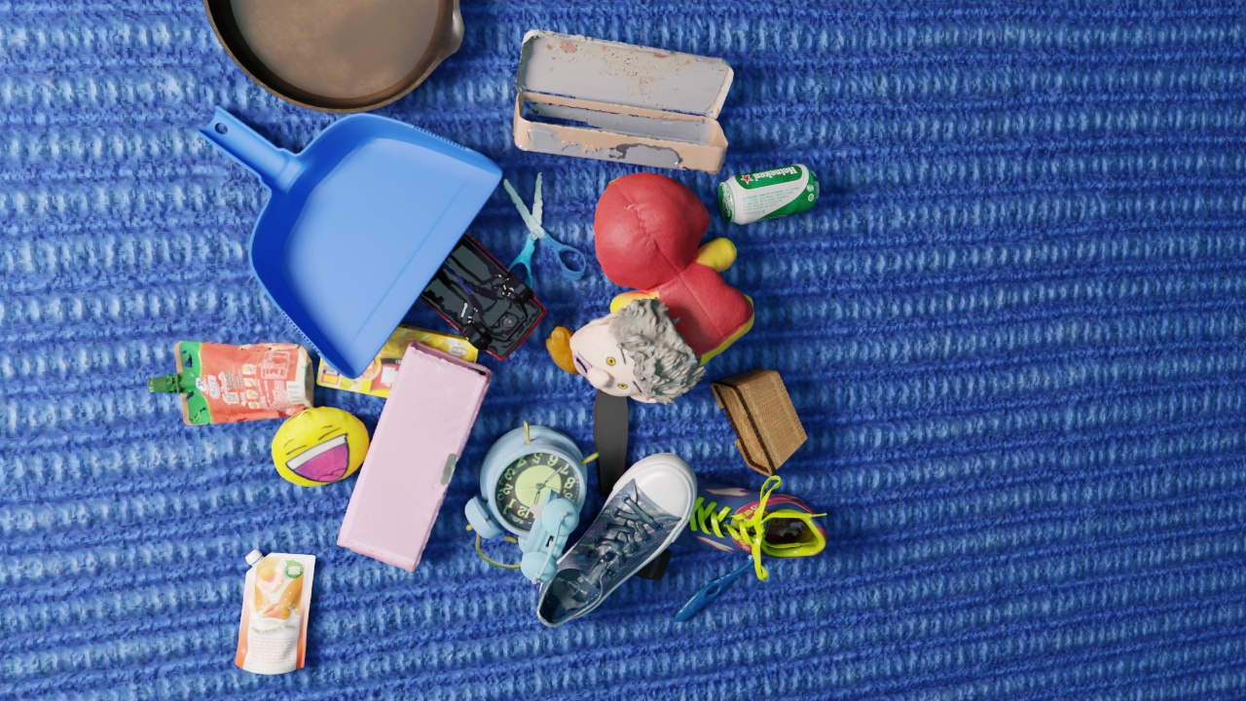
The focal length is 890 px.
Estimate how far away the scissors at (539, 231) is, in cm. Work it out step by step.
Edges: (504, 179), (580, 278)
Actual size parallel to the image plane ≈ 13.2 cm
Size in pixels = sqrt((580 - 504)^2 + (278 - 179)^2) = 125 px
Distance = focal length * actual size / size in pixels = 890 * 13.2 / 125 = 94.0 cm
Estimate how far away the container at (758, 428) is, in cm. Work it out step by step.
Edges: (732, 375), (776, 471)
Actual size parallel to the image plane ≈ 11.8 cm
Size in pixels = sqrt((776 - 732)^2 + (471 - 375)^2) = 106 px
Distance = focal length * actual size / size in pixels = 890 * 11.8 / 106 = 99.1 cm
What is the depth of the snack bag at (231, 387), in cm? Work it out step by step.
Edges: (147, 380), (314, 383)
Actual size parallel to the image plane ≈ 16.5 cm
Size in pixels = sqrt((314 - 147)^2 + (383 - 380)^2) = 167 px
Distance = focal length * actual size / size in pixels = 890 * 16.5 / 167 = 87.9 cm
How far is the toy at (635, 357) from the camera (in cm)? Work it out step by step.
Edges: (549, 352), (695, 353)
Actual size parallel to the image plane ≈ 14.8 cm
Size in pixels = sqrt((695 - 549)^2 + (353 - 352)^2) = 146 px
Distance = focal length * actual size / size in pixels = 890 * 14.8 / 146 = 90.2 cm
